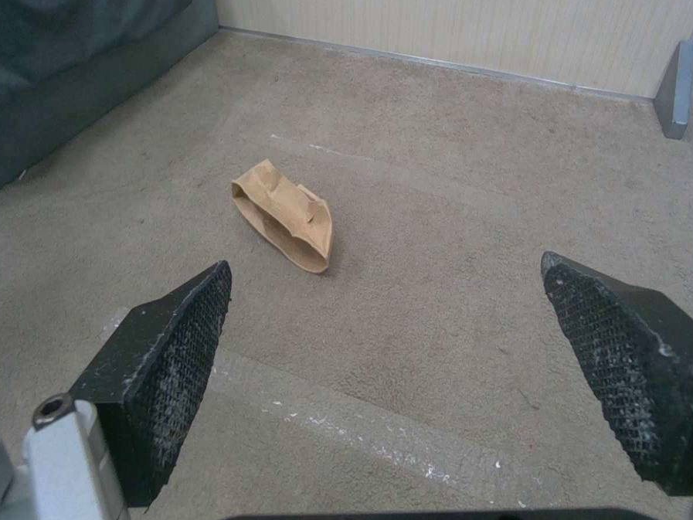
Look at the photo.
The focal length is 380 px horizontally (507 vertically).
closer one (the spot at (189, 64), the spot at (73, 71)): spot at (73, 71)
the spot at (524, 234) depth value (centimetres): 62
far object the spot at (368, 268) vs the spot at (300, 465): spot at (368, 268)
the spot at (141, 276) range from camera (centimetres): 57
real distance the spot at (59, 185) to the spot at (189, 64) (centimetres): 44
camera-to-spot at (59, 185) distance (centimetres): 71
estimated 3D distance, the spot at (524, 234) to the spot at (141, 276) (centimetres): 61
